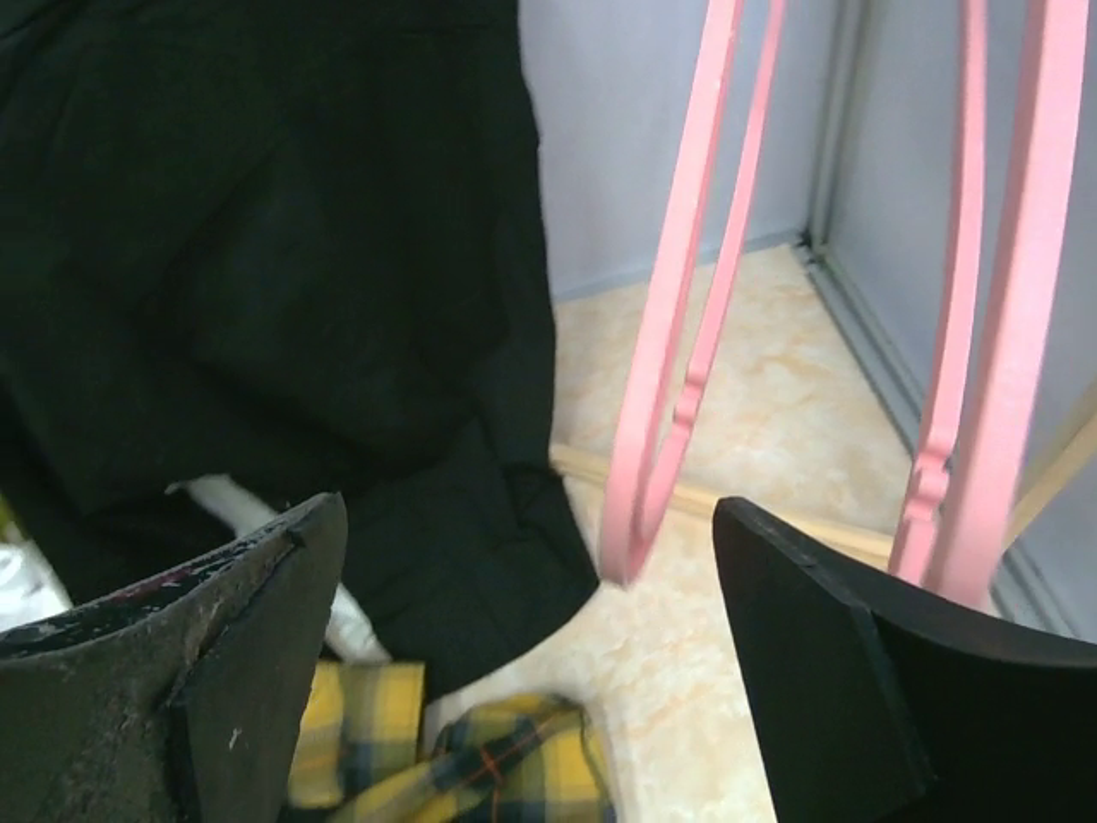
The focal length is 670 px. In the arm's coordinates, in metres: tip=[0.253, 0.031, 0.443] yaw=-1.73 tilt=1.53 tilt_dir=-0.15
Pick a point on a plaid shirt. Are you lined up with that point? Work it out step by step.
Plaid shirt: pixel (523, 758)
Spot straight below the gripper: (666, 799)
Offset right in the picture ≈ -0.096 m
Offset up in the picture ≈ 0.022 m
Picture right, in the arm's axes = (cos(yaw), sin(yaw)) = (cos(-1.73), sin(-1.73)) = (-0.159, -0.987)
Picture up, in the arm's axes = (-sin(yaw), cos(yaw)) = (0.987, -0.159)
Move = offset right × picture right + offset up × picture up = -0.096 × (-0.159, -0.987) + 0.022 × (0.987, -0.159) = (0.037, 0.091) m
New position = tip + move = (0.253, 0.031) + (0.037, 0.091) = (0.290, 0.122) m
Distance to move = √(0.037² + 0.091²) = 0.098 m
Lined up (within 0.02 m)? 0.098 ≥ 0.02, so no
